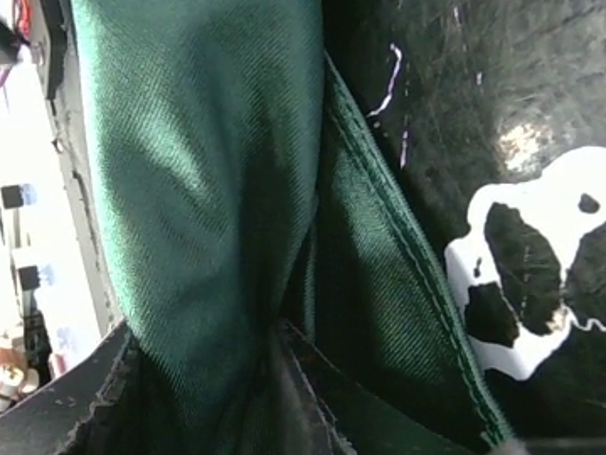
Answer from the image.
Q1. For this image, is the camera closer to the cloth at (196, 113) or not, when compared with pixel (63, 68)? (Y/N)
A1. Y

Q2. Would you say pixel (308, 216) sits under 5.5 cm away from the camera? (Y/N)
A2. N

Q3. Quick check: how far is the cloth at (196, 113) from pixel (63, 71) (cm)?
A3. approx. 28.4 cm

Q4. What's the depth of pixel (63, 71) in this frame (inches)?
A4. approx. 14.3 in

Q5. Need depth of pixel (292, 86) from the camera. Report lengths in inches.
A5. approx. 4.7 in

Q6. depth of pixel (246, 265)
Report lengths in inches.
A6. approx. 5.1 in

